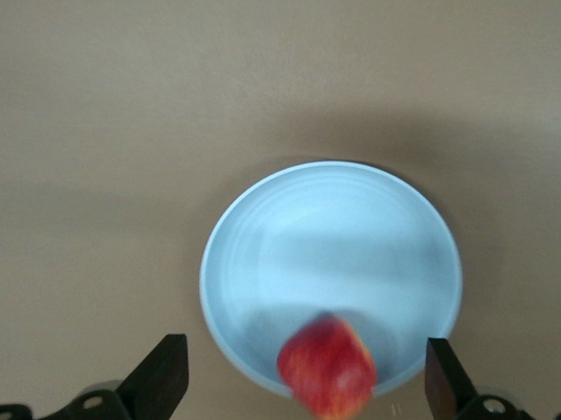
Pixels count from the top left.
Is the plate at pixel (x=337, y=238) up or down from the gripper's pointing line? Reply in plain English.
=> To aim directly at the plate at pixel (x=337, y=238), the end effector must shift, in its own frame, up.
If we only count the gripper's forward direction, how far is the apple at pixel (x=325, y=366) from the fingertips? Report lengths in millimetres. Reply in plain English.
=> Depth-wise, along the approach, the apple at pixel (x=325, y=366) lies in front of the fingers by 111mm.
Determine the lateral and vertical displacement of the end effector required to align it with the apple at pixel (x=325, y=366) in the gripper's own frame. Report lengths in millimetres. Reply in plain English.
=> The in-plane displacement from the gripper axis to the apple at pixel (x=325, y=366) amounts to 5mm right and 57mm down.
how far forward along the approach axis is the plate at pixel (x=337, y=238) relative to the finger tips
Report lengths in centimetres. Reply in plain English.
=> In the gripper's forward direction, the gap from the tips to the plate at pixel (x=337, y=238) measures 15.9cm.
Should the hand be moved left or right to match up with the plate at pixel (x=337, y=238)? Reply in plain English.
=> The plate at pixel (x=337, y=238) is positioned to the gripper's right.
